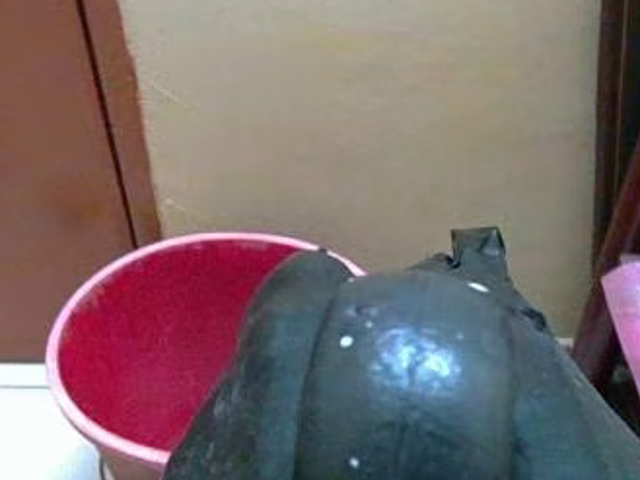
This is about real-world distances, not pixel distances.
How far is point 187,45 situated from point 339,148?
17.6 centimetres

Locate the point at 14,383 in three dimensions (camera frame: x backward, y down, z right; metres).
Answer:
(-0.986, 0.178, -0.379)

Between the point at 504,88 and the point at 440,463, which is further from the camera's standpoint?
the point at 504,88

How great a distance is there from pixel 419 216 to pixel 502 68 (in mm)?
185

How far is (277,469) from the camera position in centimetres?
6.1

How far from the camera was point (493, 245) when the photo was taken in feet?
0.299

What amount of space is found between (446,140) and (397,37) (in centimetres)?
11.9

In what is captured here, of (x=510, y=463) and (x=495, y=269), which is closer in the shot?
(x=510, y=463)

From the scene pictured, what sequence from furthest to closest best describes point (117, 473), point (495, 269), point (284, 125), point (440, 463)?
point (284, 125) > point (117, 473) > point (495, 269) > point (440, 463)

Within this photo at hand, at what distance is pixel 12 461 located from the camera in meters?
0.907

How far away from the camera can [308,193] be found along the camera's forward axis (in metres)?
0.821

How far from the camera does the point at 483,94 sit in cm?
72.9

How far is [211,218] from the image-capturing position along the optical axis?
851 millimetres

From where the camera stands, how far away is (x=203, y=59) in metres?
0.731

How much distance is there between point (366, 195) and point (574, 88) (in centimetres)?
22.8

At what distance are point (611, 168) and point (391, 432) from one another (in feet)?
2.307

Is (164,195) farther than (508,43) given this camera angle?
Yes

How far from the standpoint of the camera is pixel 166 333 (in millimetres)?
813

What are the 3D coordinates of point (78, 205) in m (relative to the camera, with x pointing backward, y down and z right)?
(-0.847, -0.038, -0.257)

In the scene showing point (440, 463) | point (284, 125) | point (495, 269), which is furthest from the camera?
point (284, 125)

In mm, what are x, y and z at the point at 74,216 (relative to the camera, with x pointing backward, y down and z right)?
(-856, -26, -264)

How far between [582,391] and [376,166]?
72.9cm

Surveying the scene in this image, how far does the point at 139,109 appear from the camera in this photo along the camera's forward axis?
0.769 metres
